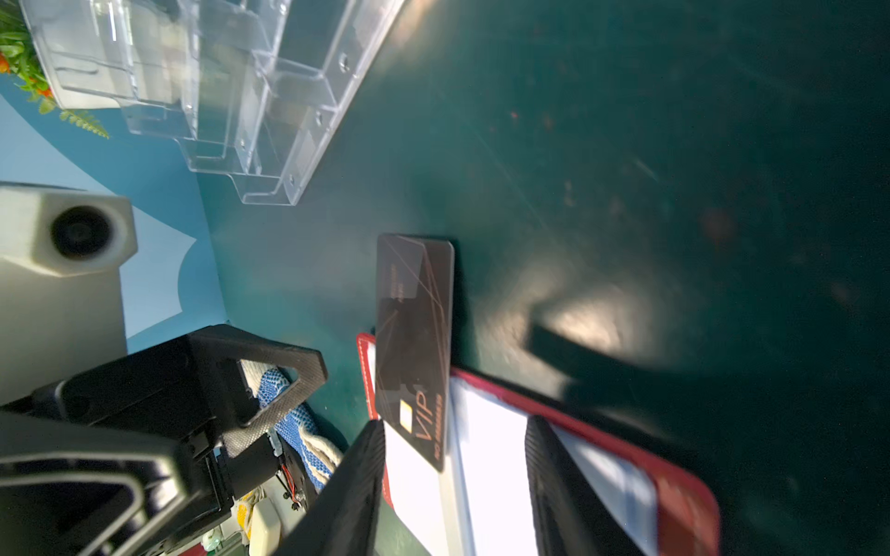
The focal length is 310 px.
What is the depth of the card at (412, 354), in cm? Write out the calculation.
Actual span ≈ 9.1 cm
Opposite edges: (410, 445), (416, 238)
Span in pixels = sqrt((416 - 410)^2 + (445 - 238)^2) = 207 px
Depth = focal length * actual span / span in pixels = 310 * 9.1 / 207 = 13.6 cm
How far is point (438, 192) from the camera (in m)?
0.12
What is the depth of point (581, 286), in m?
0.08
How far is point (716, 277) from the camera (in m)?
0.06
